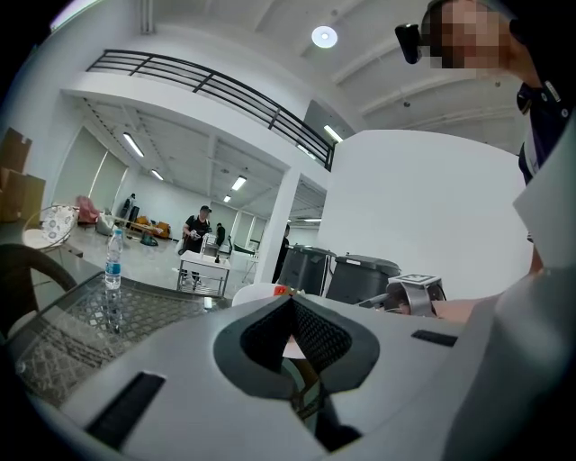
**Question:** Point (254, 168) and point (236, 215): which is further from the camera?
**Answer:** point (236, 215)

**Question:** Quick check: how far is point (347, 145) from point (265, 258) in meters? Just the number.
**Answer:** 2.78

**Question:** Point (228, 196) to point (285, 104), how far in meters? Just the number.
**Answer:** 3.69

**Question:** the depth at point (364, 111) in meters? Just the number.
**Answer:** 2.98

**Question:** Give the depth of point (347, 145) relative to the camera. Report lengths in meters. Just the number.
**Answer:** 2.48

